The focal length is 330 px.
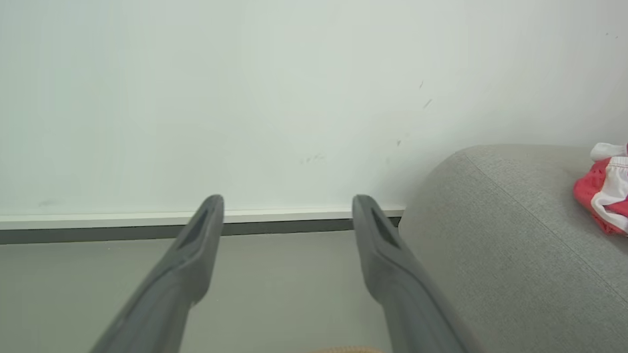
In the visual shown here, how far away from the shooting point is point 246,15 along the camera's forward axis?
46.9 centimetres

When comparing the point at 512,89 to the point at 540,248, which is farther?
the point at 512,89

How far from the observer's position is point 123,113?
1.594 feet

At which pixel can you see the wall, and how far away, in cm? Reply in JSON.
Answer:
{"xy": [191, 74], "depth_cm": 48.8}

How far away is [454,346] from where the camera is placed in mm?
64

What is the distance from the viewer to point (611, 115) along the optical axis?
83.7 cm

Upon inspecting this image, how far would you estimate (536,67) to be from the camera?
0.687 meters

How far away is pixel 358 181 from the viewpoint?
2.358 feet

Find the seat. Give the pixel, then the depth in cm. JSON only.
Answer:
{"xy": [524, 273], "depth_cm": 43.1}

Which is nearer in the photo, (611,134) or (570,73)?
(570,73)

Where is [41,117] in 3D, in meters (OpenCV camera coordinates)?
(-0.411, -0.092, 0.448)

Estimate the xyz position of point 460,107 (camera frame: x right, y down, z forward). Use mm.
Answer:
(299, -141, 686)

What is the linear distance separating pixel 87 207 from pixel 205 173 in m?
0.227

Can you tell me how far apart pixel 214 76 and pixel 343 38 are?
0.215 metres

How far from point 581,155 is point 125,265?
854 mm

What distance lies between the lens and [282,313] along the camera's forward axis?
1.916 ft

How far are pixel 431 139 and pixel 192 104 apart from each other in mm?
490

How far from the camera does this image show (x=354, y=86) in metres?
0.587

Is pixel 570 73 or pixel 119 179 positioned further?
pixel 570 73
